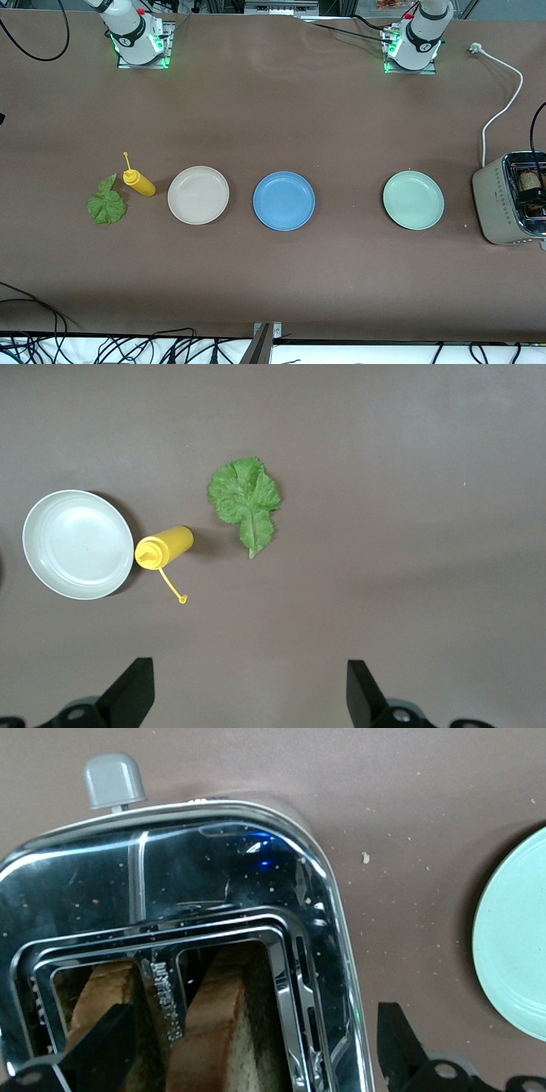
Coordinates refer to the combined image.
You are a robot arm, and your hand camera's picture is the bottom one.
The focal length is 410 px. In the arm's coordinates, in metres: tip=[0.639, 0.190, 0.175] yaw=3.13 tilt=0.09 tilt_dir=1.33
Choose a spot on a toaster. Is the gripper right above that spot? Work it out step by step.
Toaster: at (170, 873)
Going straight down, the gripper lands at: (259, 1004)
Offset right in the image ≈ -0.032 m
Offset up in the image ≈ 0.057 m
Image right, in the arm's axes = (cos(yaw), sin(yaw)) = (cos(3.13), sin(3.13)) = (-1.000, 0.012)
Image up, in the arm's axes = (-sin(yaw), cos(yaw)) = (-0.012, -1.000)
Move = offset right × image right + offset up × image up = -0.032 × (-1.000, 0.012) + 0.057 × (-0.012, -1.000) = (0.031, -0.057) m
Target = tip + move = (0.639, 0.190) + (0.031, -0.057) = (0.670, 0.133) m
Length of the move = √(0.031² + (-0.057)²) = 0.065 m
Lined up (within 0.02 m)? 0.065 ≥ 0.02, so no
